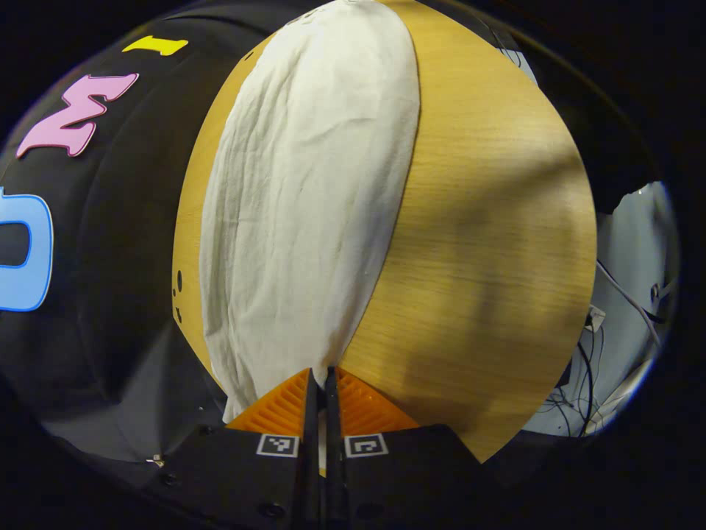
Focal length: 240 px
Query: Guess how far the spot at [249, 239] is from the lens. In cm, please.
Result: Approximately 17.8 centimetres.
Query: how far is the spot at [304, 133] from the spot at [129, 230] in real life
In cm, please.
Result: Roughly 58.4 centimetres in a straight line.
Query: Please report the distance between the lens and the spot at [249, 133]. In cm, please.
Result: The depth is 17.8 centimetres.
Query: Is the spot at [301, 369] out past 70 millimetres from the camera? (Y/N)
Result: Y
